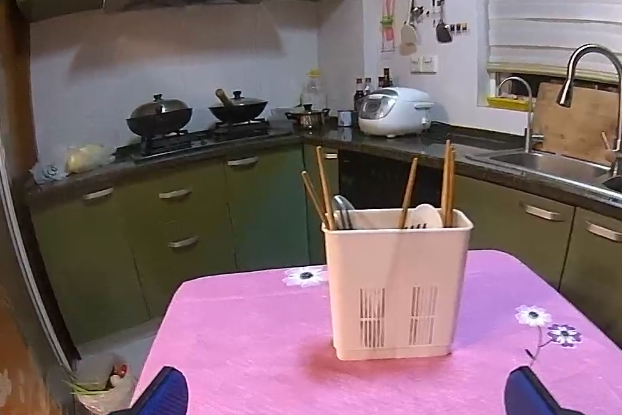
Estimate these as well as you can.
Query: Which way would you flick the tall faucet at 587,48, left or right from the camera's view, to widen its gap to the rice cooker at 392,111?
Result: Right.
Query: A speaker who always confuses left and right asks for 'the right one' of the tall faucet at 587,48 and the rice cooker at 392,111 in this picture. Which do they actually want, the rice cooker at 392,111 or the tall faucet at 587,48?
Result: The rice cooker.
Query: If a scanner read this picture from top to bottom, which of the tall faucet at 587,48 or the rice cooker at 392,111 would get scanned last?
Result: The rice cooker.
